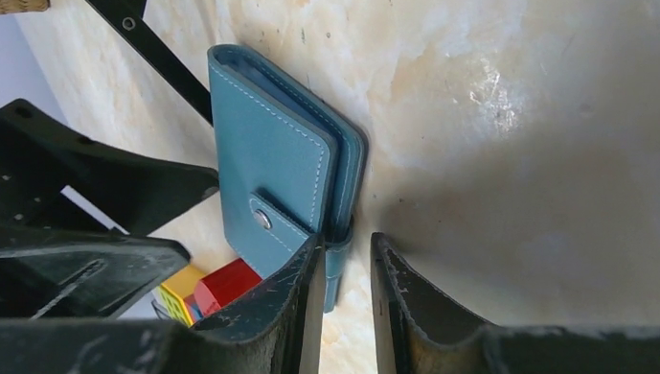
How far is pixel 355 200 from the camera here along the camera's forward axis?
152mm

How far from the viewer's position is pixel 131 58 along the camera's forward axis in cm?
30.2

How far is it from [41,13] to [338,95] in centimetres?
55.3

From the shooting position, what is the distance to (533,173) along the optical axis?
9.2 cm

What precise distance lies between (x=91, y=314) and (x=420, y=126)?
7.17 inches

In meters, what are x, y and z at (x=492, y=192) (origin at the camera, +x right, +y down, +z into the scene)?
(0.042, 0.001, 0.103)

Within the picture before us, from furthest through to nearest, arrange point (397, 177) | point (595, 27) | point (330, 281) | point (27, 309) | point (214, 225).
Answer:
point (214, 225), point (27, 309), point (330, 281), point (397, 177), point (595, 27)

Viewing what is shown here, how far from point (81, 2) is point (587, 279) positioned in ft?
1.33

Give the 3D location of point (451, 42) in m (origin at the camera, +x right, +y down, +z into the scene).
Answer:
(0.029, -0.034, 0.095)

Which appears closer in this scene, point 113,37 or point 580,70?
point 580,70

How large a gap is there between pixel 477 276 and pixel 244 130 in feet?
0.33

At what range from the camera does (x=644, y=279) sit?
81 mm

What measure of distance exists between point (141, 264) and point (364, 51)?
0.449ft

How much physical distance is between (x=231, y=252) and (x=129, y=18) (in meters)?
0.18

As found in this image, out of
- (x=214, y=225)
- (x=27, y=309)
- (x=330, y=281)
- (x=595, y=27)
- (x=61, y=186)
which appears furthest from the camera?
(x=214, y=225)

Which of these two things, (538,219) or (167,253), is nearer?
(538,219)

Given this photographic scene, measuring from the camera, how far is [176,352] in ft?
0.11

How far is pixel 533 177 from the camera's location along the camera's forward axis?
9.2 cm

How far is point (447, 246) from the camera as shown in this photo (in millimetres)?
124

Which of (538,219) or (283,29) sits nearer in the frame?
(538,219)

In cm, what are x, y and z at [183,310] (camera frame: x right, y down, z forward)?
(-12.3, 10.4, 35.9)

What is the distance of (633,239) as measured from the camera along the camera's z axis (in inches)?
3.13

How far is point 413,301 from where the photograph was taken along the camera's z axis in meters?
0.08
